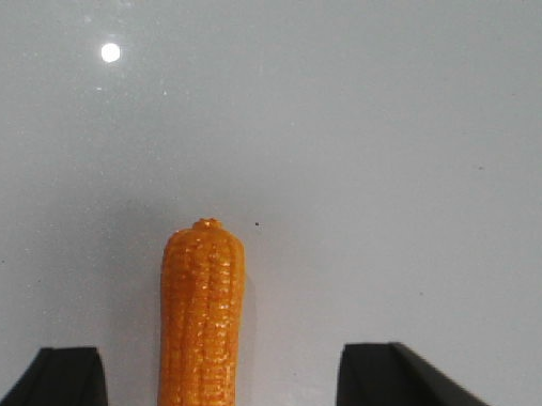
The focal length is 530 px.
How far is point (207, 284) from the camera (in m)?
0.257
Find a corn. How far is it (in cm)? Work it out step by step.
Location: (202, 272)
Edge pixels: (161, 357), (236, 359)
Apparent span = √((236 - 161)² + (359 - 357)²) = 75 px
True span ≈ 3.7 cm
Depth = focal length · true span / apparent span = 530 · 3.7 / 75 = 26.1 cm
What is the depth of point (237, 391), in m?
0.293
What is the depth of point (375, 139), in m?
0.315
